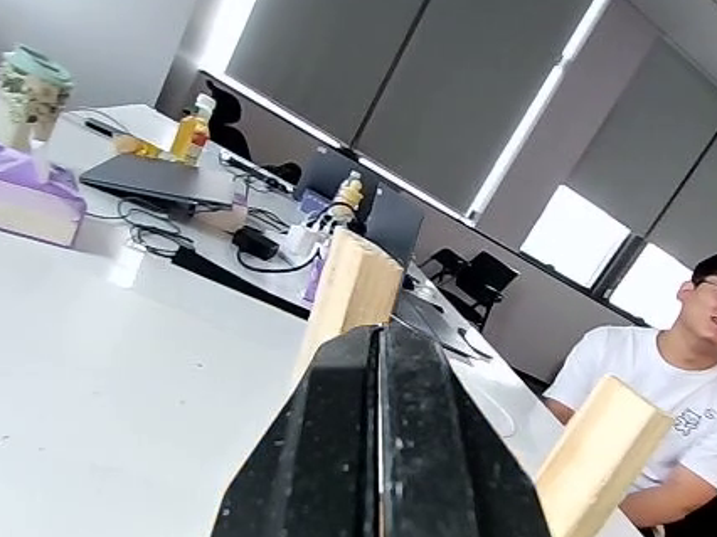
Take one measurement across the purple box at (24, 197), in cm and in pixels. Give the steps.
Real span: about 7.7 cm
Edge pixels: (14, 233), (35, 166)
Span in pixels = sqrt((35 - 14)^2 + (233 - 166)^2) = 70 px
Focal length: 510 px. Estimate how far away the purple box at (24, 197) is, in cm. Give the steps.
Distance from the camera = focal length * real span / span in pixels = 510 * 7.7 / 70 = 56.1 cm
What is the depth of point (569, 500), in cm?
25.5
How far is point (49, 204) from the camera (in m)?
0.561
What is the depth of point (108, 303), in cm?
52.7
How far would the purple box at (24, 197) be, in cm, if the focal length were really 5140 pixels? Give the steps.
Distance from the camera = focal length * real span / span in pixels = 5140 * 7.7 / 70 = 565.4 cm
